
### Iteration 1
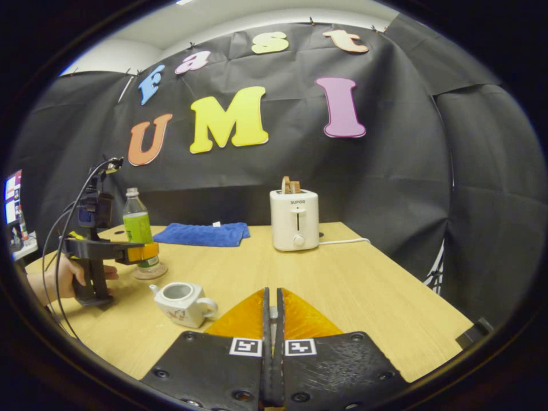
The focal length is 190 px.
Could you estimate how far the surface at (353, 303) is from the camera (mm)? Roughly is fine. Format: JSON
{"value_mm": 231}

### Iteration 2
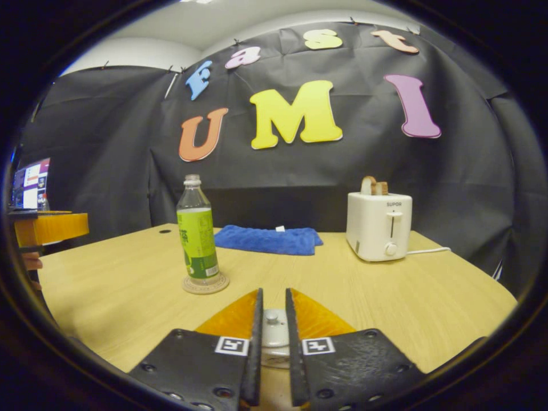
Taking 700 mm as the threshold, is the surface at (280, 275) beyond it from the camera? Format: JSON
{"value": false}

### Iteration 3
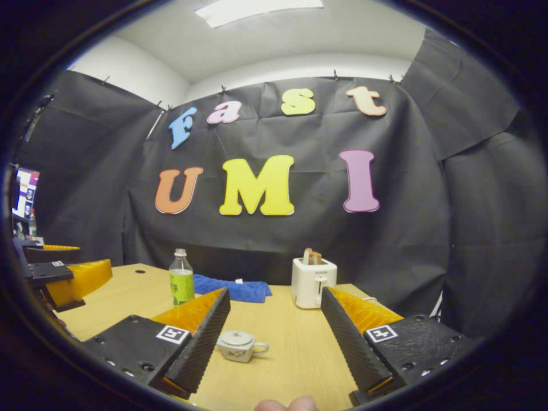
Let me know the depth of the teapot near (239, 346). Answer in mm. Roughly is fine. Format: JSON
{"value_mm": 215}
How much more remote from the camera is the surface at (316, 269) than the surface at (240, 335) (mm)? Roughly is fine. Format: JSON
{"value_mm": 272}
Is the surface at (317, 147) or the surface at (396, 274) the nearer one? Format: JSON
{"value": "surface at (396, 274)"}
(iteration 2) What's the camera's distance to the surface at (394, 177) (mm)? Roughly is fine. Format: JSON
{"value_mm": 559}
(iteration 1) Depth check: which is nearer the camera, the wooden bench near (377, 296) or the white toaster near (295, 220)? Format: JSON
{"value": "wooden bench"}
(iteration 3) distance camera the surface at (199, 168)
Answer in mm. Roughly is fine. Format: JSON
{"value_mm": 1027}
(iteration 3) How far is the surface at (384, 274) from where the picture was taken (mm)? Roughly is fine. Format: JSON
{"value_mm": 672}
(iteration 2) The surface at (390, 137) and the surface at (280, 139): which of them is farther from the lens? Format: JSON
{"value": "surface at (280, 139)"}
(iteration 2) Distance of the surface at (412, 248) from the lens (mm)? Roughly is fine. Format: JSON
{"value_mm": 405}
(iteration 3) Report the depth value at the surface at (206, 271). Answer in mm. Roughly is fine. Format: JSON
{"value_mm": 871}
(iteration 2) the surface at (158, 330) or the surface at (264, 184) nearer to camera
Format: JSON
{"value": "surface at (158, 330)"}
